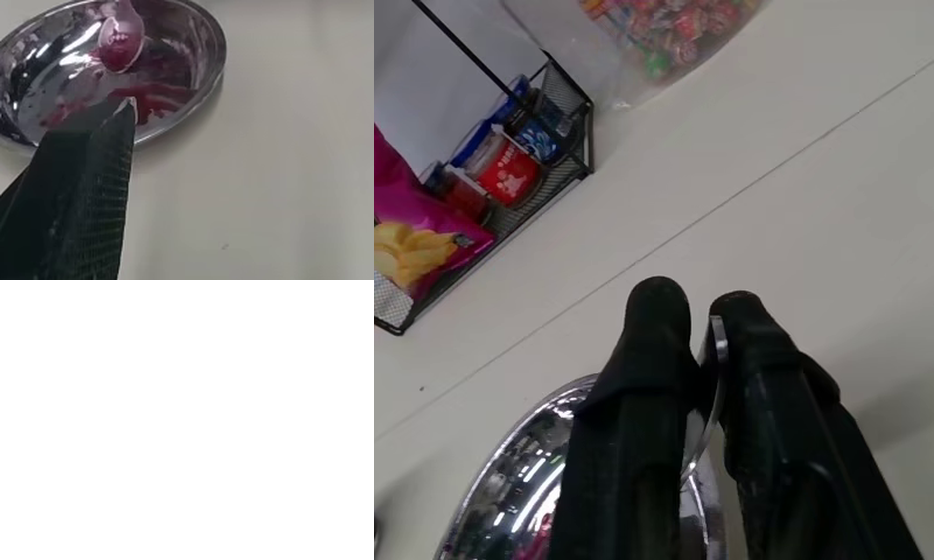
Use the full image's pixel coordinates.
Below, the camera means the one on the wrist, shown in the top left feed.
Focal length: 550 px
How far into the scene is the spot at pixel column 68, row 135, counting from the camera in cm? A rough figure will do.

8 cm

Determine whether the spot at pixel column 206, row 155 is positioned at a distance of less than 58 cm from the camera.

yes

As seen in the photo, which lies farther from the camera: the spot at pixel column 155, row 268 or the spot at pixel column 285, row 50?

the spot at pixel column 285, row 50

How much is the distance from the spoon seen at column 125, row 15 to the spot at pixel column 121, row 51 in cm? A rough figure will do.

2 cm

